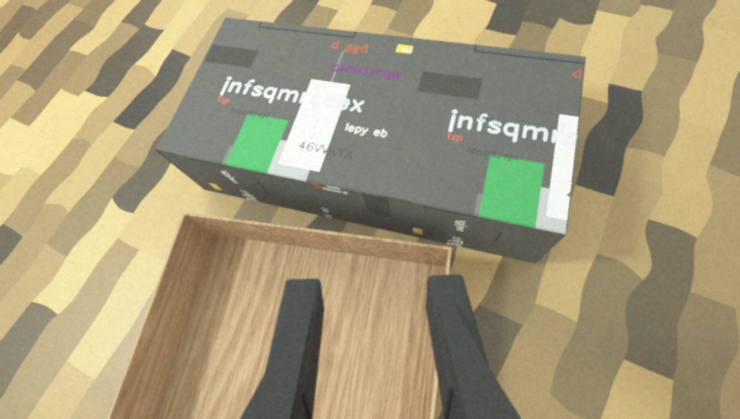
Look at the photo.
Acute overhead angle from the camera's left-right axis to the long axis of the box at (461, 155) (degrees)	16
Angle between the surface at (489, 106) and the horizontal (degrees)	0
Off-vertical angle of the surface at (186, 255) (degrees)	0
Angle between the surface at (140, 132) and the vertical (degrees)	90
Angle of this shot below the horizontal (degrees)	67
